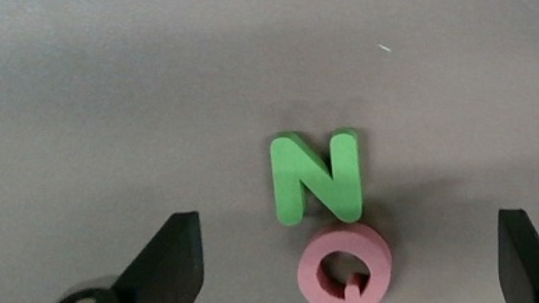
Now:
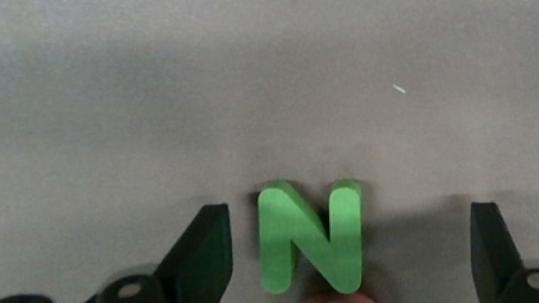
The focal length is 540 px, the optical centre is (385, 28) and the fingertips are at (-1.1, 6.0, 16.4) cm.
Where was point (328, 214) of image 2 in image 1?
[330, 157]
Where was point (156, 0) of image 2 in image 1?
out of view
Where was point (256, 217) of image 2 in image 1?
[269, 163]
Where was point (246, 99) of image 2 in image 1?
[255, 64]
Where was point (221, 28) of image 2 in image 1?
[229, 5]
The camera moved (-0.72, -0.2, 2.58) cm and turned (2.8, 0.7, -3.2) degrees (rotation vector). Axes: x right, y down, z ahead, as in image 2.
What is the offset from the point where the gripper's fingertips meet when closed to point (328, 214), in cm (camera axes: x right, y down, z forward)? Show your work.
Match in image 1: (330, 157)
Lens distortion: small
Without the rotation = (330, 157) rotated by (-2.8, -0.7, 3.2) degrees = (315, 182)
Shift in y = 182 - 214 = -32 px
Pixels from centre = 182 - 28 = 154 px
Depth = (focal length * move down - pixels from centre * move ahead) / shift = (540 * (-0.2) - 154 * 2.58) / (-32) = (-108 - 397.32) / (-32) = -505.32 / (-32) = 15.8 cm
Right of the camera = (x - centre x) * depth / focal length = (328 - 385) * 15.8 / 540 = -1.7 cm
Down from the camera = (y - centre y) * depth / focal length = (214 - 28) * 15.8 / 540 = 5.4 cm
From the fingertips = (right, down, depth) - fingertips = (-1.7, 5.4, 15.8) - (-1.1, 6.0, 16.4) = (-0.6, -0.6, -0.6) cm
Between the fingers? yes
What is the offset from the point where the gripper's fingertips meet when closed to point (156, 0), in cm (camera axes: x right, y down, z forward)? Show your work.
Match in image 1: out of view, so can't triangulate
Depth: about 16.0 cm
Right of the camera = (x - centre x) * depth / focal length = (156 - 385) * 16.0 / 540 = -6.8 cm
Down from the camera = (y - centre y) * depth / focal length = (0 - 28) * 16.0 / 540 = -0.8 cm
From the fingertips = (right, down, depth) - fingertips = (-6.8, -0.8, 16.0) - (-1.1, 6.0, 16.4) = (-5.7, -6.8, -0.4) cm
Between the fingers? no
